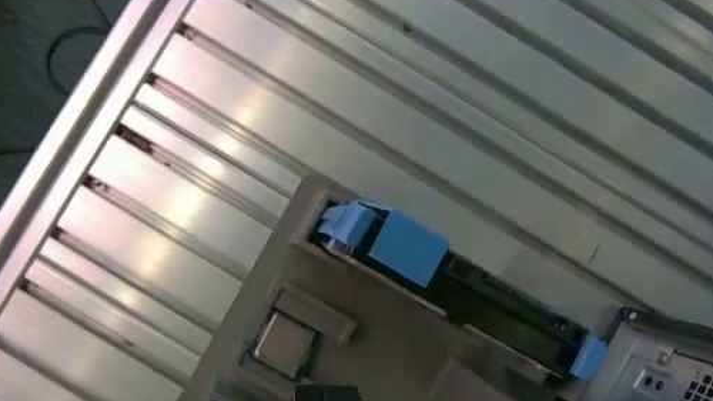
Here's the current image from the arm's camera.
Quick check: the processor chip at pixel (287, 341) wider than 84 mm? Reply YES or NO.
NO.
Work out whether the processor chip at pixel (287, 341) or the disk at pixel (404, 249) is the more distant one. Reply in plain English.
Ranking the processor chip at pixel (287, 341) and the disk at pixel (404, 249) by depth, the farther comes out as the processor chip.
